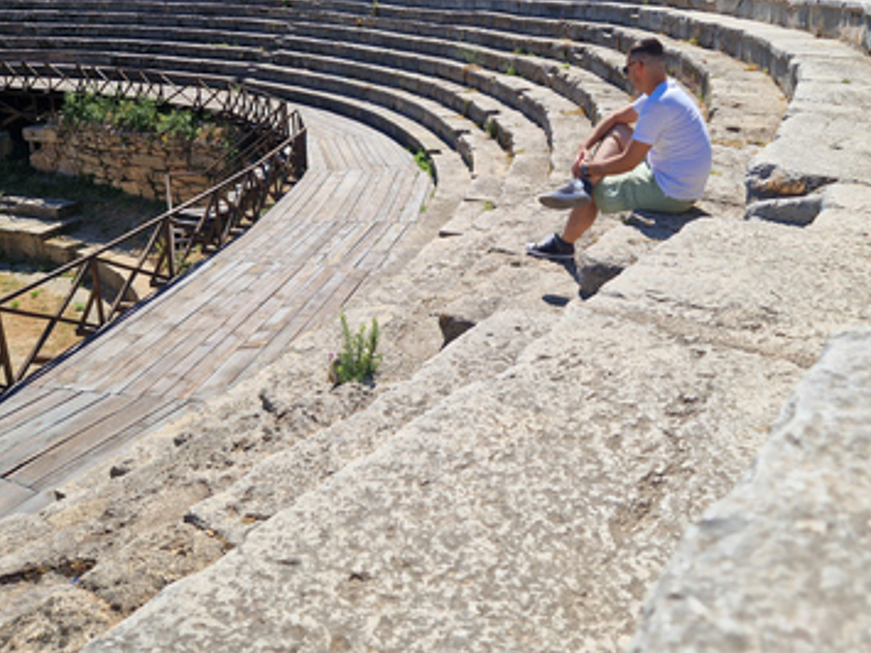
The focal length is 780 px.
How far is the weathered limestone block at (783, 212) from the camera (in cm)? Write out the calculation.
Opposite edges: (744, 216), (821, 209)
Physical span ≈ 30.1 cm
Apparent span = √((821 - 744)² + (216 - 209)²) = 77 px
Distance = focal length × physical span / apparent span = 780 × 30.1 / 77 = 304.9 cm
